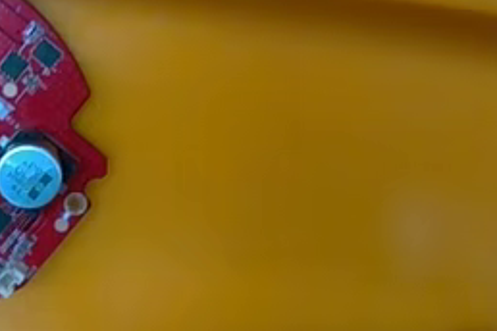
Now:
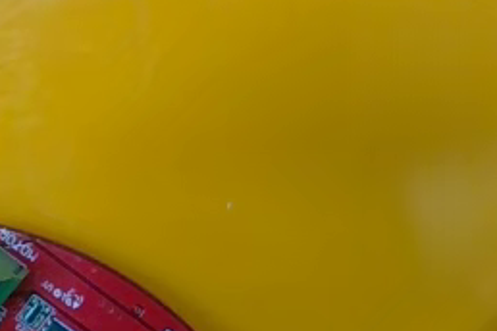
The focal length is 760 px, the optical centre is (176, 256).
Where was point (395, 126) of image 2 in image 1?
[365, 264]
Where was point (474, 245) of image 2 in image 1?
[389, 326]
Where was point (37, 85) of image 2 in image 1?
[200, 212]
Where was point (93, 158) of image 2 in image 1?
[217, 250]
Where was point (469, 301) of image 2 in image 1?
out of view
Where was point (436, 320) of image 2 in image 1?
out of view
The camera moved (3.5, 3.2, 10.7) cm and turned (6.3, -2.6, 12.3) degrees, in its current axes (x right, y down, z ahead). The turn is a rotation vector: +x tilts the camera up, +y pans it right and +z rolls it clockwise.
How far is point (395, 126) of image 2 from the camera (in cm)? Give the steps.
Same point in image 1: (365, 264)
Lens distortion: small
With the camera's turn undone = (365, 264) rotated by (-6.3, 2.6, -12.3) degrees = (409, 303)
Disparity in y = 303 - 126 = 177 px
Pixels from centre = 303 - 256 = 47 px
Depth = (focal length * move down - pixels from centre * move ahead) / disparity = (760 * 3.2 - 47 * 10.7) / 177 = (2432 - 502.9) / 177 = 1929.1 / 177 = 10.9 cm
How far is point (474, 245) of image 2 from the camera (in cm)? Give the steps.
Same point in image 1: (389, 326)
Lens distortion: small
With the camera's turn undone = (389, 326) rotated by (-6.3, 2.6, -12.3) degrees = (449, 360)
Disparity in y = 360 - 245 = 115 px
Pixels from centre = 360 - 256 = 104 px
Depth = (focal length * move down - pixels from centre * move ahead) / disparity = (760 * 3.2 - 104 * 10.7) / 115 = (2432 - 1112.8) / 115 = 1319.2 / 115 = 11.5 cm
